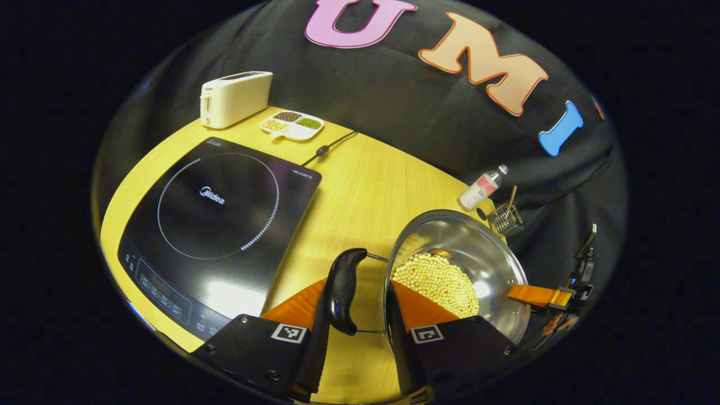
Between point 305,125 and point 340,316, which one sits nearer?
point 340,316

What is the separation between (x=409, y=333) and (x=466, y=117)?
55.9 cm

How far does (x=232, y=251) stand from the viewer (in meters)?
0.160

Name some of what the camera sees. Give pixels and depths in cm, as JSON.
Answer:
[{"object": "wooden tabletop", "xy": [365, 191], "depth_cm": 37.4}, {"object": "black induction cooktop", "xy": [219, 219], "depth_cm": 17.3}]

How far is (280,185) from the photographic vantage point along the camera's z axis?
0.243m

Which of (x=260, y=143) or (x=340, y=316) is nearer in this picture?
(x=340, y=316)

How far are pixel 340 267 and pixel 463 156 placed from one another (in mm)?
569

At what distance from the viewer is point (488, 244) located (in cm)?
22.5

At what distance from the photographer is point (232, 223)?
17.9 cm

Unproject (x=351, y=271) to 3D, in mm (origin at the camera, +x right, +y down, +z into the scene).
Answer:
(-6, 54, 122)

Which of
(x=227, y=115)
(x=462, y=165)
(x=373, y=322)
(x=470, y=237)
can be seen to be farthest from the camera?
(x=462, y=165)

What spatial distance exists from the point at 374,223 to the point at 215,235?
260 mm

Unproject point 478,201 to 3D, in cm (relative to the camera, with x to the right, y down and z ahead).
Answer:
(34.1, -1.4, 43.7)

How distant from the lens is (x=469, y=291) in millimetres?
214

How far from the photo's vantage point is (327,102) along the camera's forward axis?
462 millimetres

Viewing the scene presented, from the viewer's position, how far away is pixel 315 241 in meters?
0.263

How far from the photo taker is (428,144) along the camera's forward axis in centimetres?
50.5

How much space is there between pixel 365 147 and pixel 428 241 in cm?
36.9
